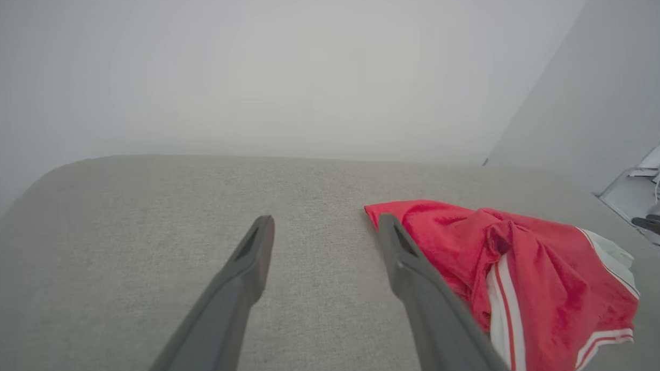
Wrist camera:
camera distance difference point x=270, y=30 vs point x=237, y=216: 0.09 m.
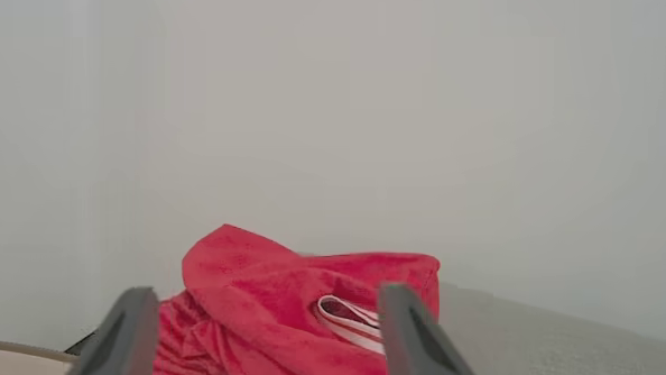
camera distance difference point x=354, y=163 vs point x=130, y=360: 0.64 m.
